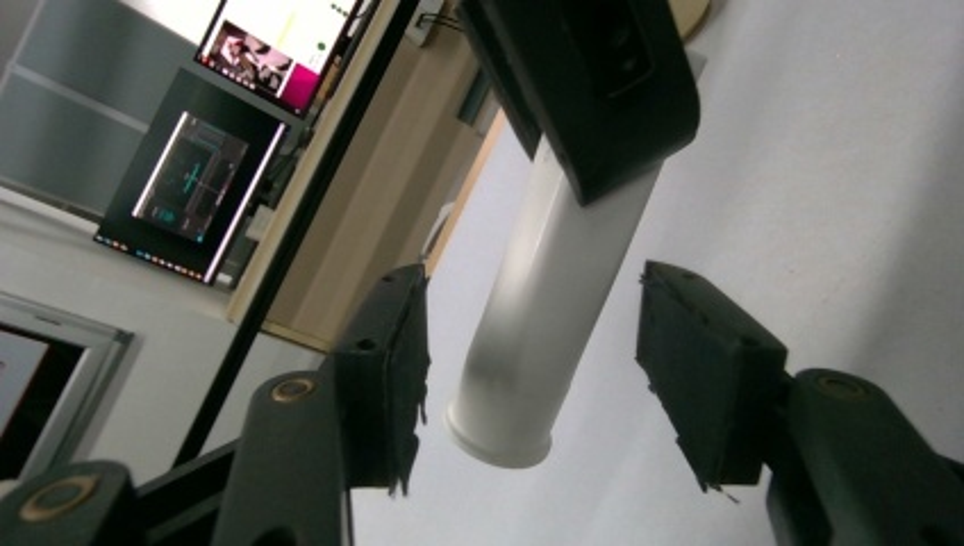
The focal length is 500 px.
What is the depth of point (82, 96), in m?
1.588
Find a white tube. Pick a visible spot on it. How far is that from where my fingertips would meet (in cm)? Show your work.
Where the fingertips would meet: at (524, 306), depth ~ 11.4 cm
White tube: at (571, 240), depth ~ 9.4 cm
Forward = object depth - fingertip depth = 9.4 - 11.4 = -2.0 cm
Right of the fingertips ~ 0.7 cm
Down from the fingertips ~ -1.4 cm
Straight-line distance = sqrt(forward**2 + right**2 + down**2) = sqrt((-2.0)**2 + 0.7**2 + (-1.4)**2) = 2.5 cm
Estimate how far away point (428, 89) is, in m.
1.474
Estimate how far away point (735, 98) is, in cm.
21.6
